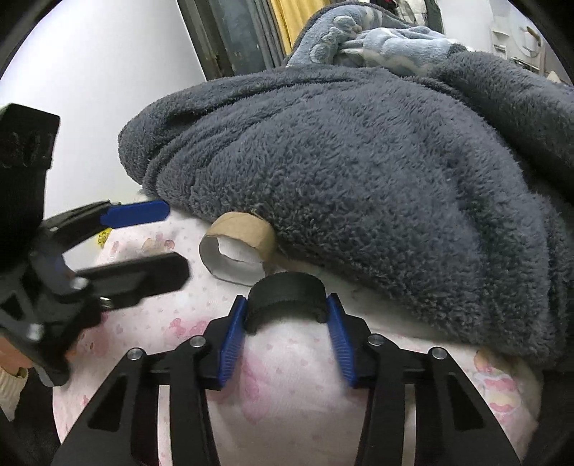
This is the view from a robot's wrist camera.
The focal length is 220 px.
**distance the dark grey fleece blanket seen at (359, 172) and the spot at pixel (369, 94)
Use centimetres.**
8.0 cm

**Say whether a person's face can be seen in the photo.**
No, no face is visible.

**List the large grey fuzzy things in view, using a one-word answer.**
Blanket

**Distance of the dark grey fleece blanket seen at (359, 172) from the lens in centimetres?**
9.1 cm

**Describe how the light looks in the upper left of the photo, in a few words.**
Very bright and washed out.

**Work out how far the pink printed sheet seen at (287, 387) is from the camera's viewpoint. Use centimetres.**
9.0 cm

